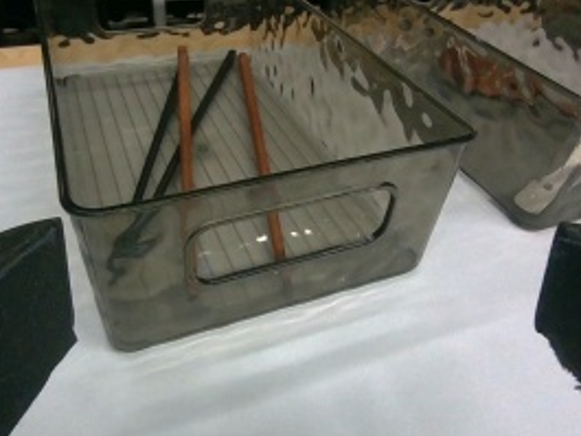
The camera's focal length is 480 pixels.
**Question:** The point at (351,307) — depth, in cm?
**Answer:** 21.8 centimeters

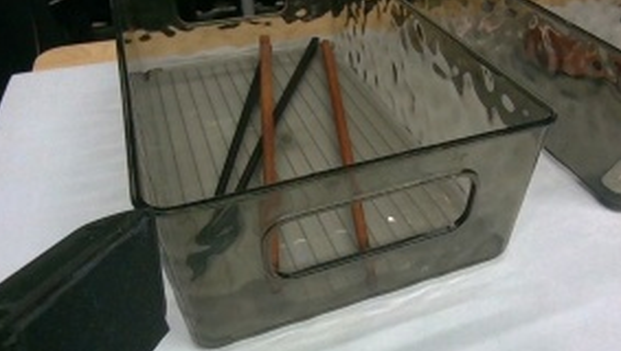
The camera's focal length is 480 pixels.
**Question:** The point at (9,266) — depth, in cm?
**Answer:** 23.4 centimeters

